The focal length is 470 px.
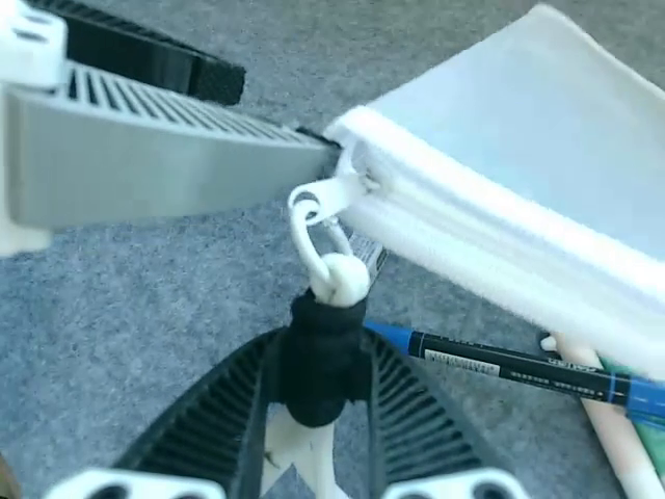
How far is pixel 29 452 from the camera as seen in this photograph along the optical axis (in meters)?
0.18

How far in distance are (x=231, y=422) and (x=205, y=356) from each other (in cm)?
11.4

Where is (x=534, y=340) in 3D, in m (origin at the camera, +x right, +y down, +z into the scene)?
(0.077, 0.037, 0.191)

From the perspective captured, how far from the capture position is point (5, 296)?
22.2cm

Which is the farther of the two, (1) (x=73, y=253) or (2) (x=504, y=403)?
(1) (x=73, y=253)

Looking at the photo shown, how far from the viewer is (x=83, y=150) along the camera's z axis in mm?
72

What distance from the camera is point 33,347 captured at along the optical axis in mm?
205

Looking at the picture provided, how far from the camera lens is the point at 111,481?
0.07 m

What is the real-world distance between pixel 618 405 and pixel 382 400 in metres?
0.10

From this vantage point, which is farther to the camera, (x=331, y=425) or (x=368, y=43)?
(x=368, y=43)

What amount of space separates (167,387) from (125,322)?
0.04 meters

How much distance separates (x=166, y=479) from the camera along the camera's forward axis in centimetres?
7.2

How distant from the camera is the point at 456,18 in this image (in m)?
0.34

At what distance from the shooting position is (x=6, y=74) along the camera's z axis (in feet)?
0.24

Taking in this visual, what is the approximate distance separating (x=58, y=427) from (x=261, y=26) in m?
0.30

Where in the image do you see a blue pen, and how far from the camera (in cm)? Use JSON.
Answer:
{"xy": [499, 364], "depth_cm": 17.0}

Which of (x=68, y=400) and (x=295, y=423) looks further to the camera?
(x=68, y=400)

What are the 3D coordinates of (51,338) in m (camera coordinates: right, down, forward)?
(-0.130, 0.039, 0.208)
